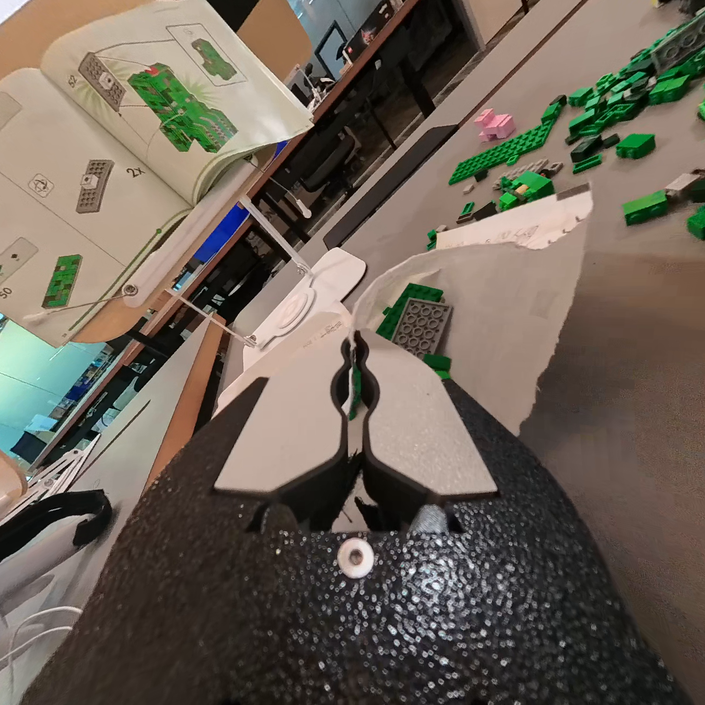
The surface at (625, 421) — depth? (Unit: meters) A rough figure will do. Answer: 0.12 meters
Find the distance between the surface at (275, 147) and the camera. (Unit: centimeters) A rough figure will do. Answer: 36 centimeters
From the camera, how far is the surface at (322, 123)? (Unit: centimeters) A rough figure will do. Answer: 146 centimeters
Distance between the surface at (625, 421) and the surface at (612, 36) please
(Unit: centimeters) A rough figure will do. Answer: 39 centimeters
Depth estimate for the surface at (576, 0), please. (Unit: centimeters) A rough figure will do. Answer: 38 centimeters
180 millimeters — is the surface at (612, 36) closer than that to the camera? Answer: no
